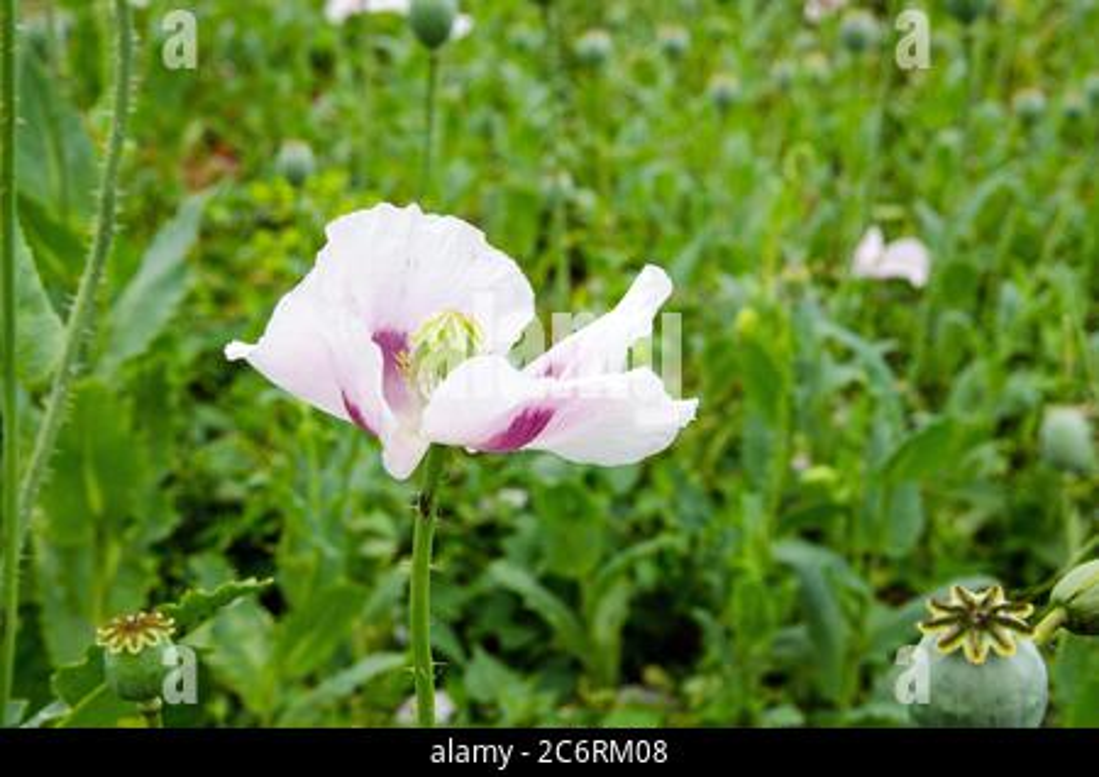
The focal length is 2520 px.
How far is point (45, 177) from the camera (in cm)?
113.1
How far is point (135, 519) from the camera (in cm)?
106.7
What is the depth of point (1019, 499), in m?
1.21
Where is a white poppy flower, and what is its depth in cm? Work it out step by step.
Location: (450, 348)
Opposite edges: (279, 304), (689, 411)
Apparent size = √((689 - 279)² + (411 - 304)²) = 424 px
Physical size ≈ 10.3 cm
Depth = focal length × physical size / apparent size = 2520 × 10.3 / 424 = 61.2 cm
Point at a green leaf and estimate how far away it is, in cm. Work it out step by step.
Location: (155, 289)
Opposite edges: (111, 372), (201, 196)
Apparent size = √((201 - 111)² + (372 - 196)²) = 198 px
Physical size ≈ 8.5 cm
Depth = focal length × physical size / apparent size = 2520 × 8.5 / 198 = 108.2 cm
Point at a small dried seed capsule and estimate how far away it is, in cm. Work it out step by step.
Location: (980, 663)
Opposite edges: (961, 587), (995, 726)
Apparent size = √((995 - 961)² + (726 - 587)²) = 143 px
Physical size ≈ 3.4 cm
Depth = focal length × physical size / apparent size = 2520 × 3.4 / 143 = 59.9 cm
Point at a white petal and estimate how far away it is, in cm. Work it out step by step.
Location: (555, 414)
Opposite edges: (428, 406), (689, 421)
Apparent size = √((689 - 428)² + (421 - 406)²) = 261 px
Physical size ≈ 6.1 cm
Depth = focal length × physical size / apparent size = 2520 × 6.1 / 261 = 58.9 cm
